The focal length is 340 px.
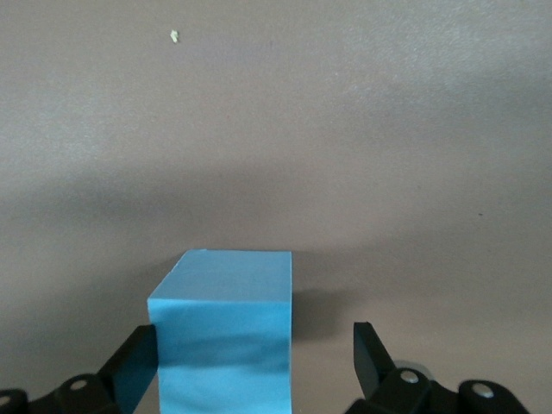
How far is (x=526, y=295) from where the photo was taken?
0.195m

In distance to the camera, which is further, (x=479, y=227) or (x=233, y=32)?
(x=479, y=227)

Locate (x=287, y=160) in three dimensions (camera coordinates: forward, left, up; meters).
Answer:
(0.179, -0.005, 0.025)

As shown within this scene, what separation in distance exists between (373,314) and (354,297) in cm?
1.6

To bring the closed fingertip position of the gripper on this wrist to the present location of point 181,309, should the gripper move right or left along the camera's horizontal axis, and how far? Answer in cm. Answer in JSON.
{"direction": "left", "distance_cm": 3.0}

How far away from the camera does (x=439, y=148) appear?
0.580 feet

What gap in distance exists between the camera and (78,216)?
18.7 cm

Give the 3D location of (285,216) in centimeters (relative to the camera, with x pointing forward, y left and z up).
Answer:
(18.6, -0.4, -0.4)

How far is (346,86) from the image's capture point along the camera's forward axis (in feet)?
0.559

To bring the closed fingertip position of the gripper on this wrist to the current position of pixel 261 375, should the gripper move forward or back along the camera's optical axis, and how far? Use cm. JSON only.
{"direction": "back", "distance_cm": 1.9}

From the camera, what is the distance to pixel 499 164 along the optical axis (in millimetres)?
178

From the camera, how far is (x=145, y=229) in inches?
7.45

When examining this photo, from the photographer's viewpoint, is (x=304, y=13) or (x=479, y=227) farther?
(x=479, y=227)

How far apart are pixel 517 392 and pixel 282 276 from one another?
178 millimetres

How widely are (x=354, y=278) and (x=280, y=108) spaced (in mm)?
104

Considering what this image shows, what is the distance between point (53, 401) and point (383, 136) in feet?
0.568

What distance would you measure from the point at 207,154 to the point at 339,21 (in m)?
0.095

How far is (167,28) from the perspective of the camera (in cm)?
16.5

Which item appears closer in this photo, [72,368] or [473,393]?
[473,393]

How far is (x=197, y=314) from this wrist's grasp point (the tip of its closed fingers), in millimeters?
37

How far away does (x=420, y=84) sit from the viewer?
0.556 feet

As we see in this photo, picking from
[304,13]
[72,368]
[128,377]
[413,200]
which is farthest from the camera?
[72,368]

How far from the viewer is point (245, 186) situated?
0.183 m

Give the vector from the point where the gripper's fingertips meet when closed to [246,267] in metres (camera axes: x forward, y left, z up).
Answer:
(0.004, 0.005, 0.030)

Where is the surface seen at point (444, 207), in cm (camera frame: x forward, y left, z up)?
(18.4, -9.2, 0.1)

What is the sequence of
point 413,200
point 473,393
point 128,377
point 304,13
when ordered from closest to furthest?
1. point 473,393
2. point 128,377
3. point 304,13
4. point 413,200

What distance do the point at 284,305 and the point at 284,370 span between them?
31mm
